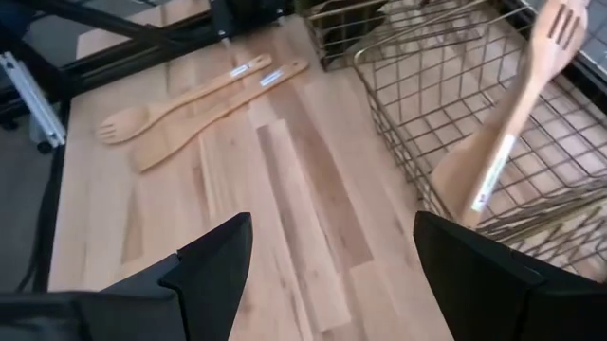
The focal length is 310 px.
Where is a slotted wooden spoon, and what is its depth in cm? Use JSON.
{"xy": [129, 122], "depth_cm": 49.0}
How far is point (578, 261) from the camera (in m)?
0.296
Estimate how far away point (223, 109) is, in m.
0.469
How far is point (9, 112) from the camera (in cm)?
55.1
